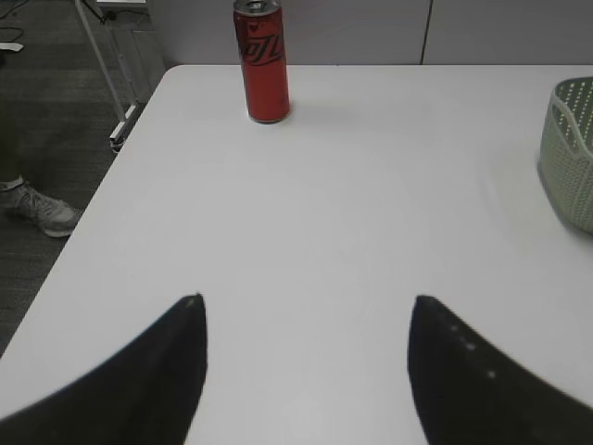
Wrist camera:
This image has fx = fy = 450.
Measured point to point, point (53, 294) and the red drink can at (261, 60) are 314mm apart.
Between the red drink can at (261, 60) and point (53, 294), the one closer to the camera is point (53, 294).
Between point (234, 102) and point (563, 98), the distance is 381mm.
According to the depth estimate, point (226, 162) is 520mm from the camera.
